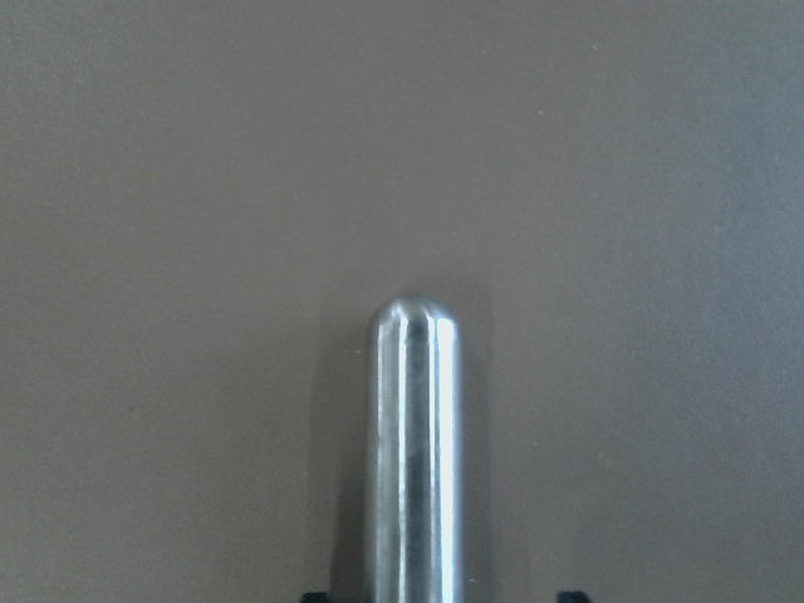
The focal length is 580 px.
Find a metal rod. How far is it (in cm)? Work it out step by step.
Position in the image: (415, 405)
Edges: (368, 450), (459, 449)
Size in pixels = sqrt((459 - 368)^2 + (450 - 449)^2) = 91 px
True size ≈ 2.3 cm
Depth = focal length * true size / size in pixels = 580 * 2.3 / 91 = 14.7 cm
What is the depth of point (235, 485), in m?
0.15
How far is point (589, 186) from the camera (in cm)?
17.0
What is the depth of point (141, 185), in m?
0.16
